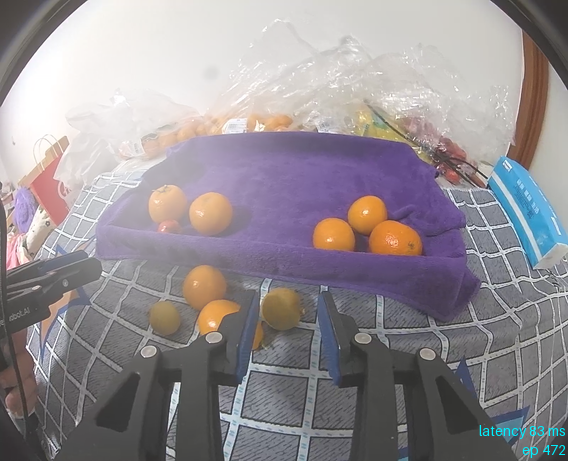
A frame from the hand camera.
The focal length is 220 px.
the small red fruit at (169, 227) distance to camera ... 18 centimeters
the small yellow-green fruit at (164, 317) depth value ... 13 centimeters
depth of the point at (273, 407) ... 10 centimeters
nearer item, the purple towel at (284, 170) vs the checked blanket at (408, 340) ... the checked blanket
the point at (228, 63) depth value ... 31 centimeters
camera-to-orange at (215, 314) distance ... 12 centimeters
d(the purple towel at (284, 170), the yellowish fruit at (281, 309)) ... 19 centimeters
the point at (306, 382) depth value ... 11 centimeters
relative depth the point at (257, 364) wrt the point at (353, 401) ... 2 centimeters
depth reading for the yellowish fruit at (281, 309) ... 13 centimeters
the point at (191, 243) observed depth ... 15 centimeters
